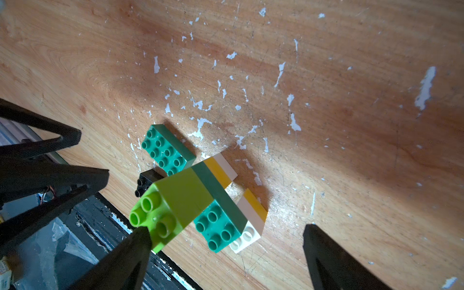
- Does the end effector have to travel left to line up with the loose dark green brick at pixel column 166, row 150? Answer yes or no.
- Yes.
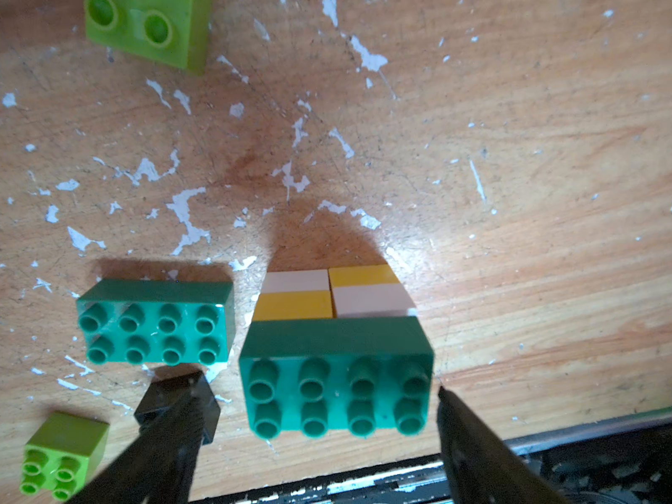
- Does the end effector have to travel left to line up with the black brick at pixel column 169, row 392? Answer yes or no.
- Yes.
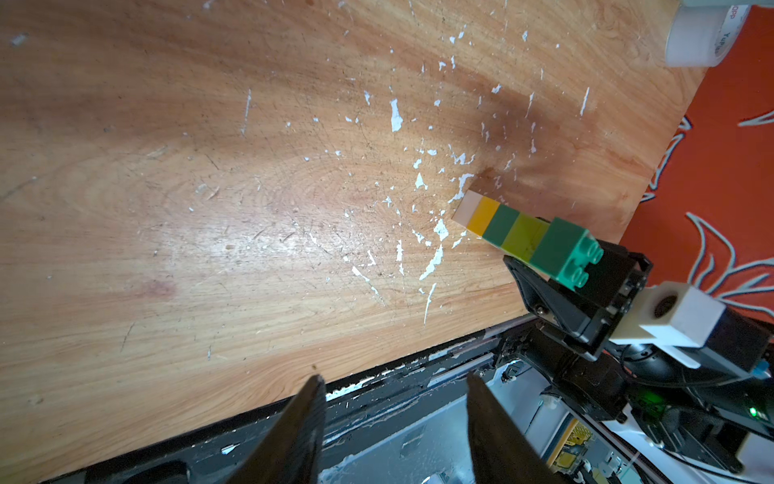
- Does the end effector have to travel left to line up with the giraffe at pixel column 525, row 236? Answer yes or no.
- No.
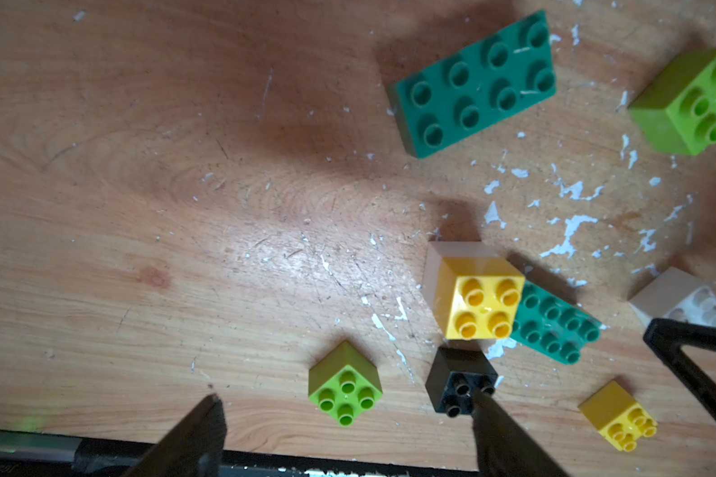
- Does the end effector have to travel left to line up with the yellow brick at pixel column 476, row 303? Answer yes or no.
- No.
